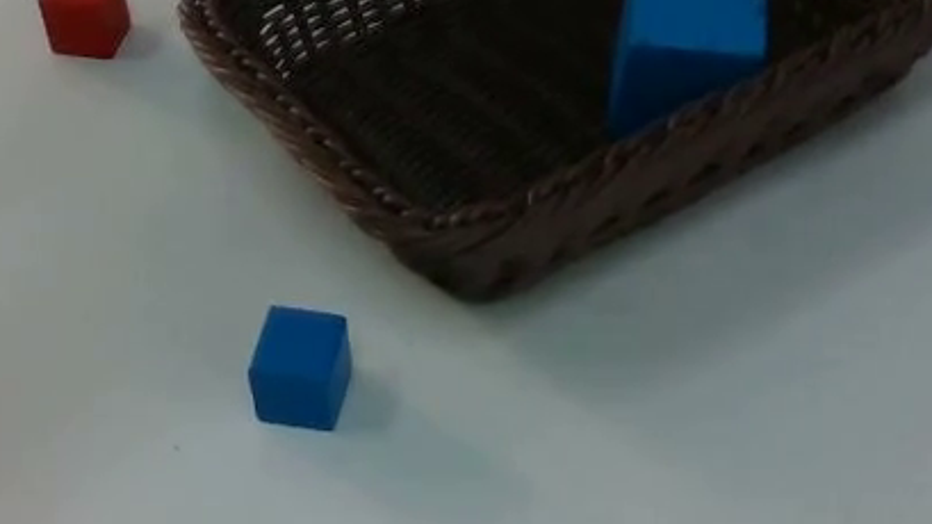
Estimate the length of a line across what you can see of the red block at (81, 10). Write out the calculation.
Actual size ≈ 3.7 cm
Edge pixels: (42, 10), (128, 10)
Apparent size = 128 − 42 = 86 px
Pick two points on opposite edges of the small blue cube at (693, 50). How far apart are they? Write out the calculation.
Actual size ≈ 5.2 cm
Edge pixels: (617, 45), (764, 56)
Apparent size = √((764 − 617)² + (56 − 45)²) = 147 px
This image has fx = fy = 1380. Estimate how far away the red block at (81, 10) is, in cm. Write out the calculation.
Distance = focal length × actual size / apparent size = 1380 × 3.7 / 86 = 59.4 cm
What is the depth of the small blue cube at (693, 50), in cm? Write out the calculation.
Distance = focal length × actual size / apparent size = 1380 × 5.2 / 147 = 48.8 cm
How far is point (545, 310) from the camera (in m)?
0.514
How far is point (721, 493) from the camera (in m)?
0.459
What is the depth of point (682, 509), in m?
0.456
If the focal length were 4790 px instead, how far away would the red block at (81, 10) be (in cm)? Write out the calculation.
Distance = focal length × actual size / apparent size = 4790 × 3.7 / 86 = 206.1 cm
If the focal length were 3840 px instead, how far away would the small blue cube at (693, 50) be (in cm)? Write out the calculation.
Distance = focal length × actual size / apparent size = 3840 × 5.2 / 147 = 135.8 cm
